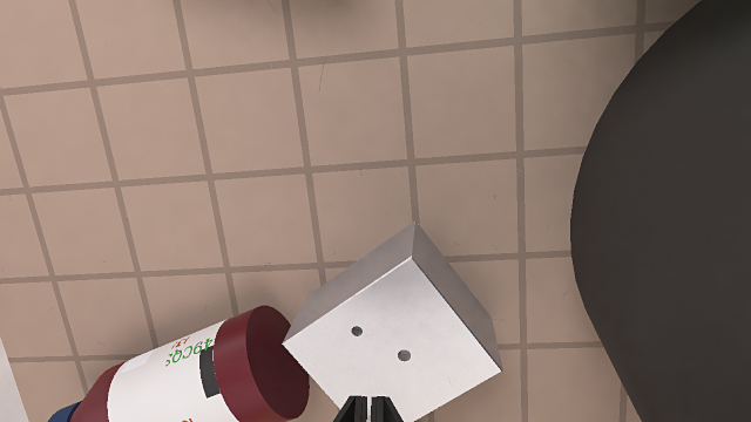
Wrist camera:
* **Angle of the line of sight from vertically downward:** 18 degrees
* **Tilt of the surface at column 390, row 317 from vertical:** 90 degrees
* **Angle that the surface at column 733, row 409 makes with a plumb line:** 0 degrees
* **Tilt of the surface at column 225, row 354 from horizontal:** 48 degrees
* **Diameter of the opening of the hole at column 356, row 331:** 4mm
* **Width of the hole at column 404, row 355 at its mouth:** 5mm
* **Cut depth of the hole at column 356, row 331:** 5mm
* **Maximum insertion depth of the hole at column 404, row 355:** 5mm
